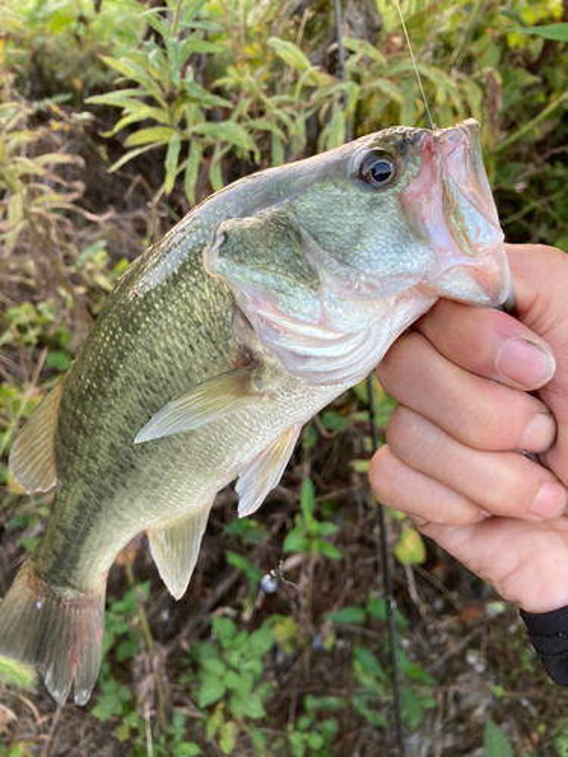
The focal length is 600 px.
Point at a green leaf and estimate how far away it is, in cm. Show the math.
Location: (193, 170)
Opposite edges: (190, 202), (196, 143)
Size in pixels = sqrt((196 - 190)**2 + (202 - 143)**2) = 59 px
Physical size ~ 2.6 cm
Depth = focal length * physical size / size in pixels = 600 * 2.6 / 59 = 26.4 cm
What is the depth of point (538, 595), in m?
0.212
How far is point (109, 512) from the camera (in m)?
0.215
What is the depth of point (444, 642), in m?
0.376
